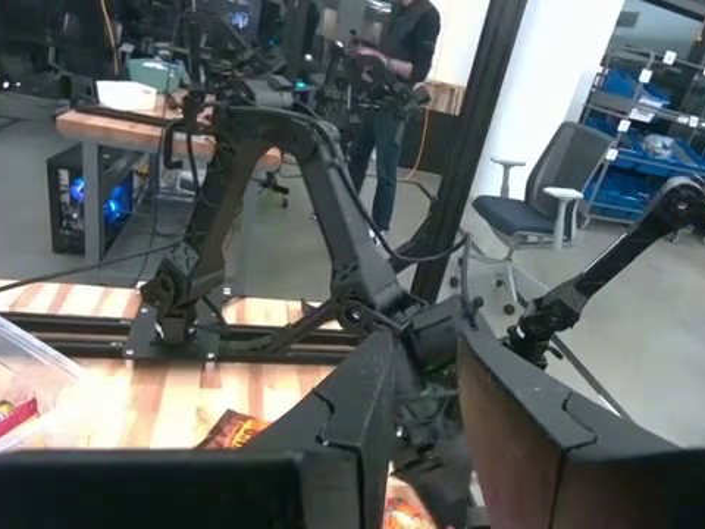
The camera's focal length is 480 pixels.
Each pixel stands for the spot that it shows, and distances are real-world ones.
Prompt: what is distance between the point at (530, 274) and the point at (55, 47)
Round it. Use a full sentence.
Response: The straight-line distance between the point at (530, 274) and the point at (55, 47) is 410 cm.

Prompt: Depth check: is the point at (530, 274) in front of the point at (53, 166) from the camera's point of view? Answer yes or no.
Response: No.

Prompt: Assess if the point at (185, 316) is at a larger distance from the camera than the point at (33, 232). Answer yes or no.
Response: No.

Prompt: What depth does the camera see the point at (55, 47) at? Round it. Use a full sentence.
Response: The z-distance from the camera to the point at (55, 47) is 396 cm.

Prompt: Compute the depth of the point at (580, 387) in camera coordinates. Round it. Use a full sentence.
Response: In camera coordinates, the point at (580, 387) has a depth of 232 cm.

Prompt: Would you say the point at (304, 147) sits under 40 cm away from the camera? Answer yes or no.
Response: No.

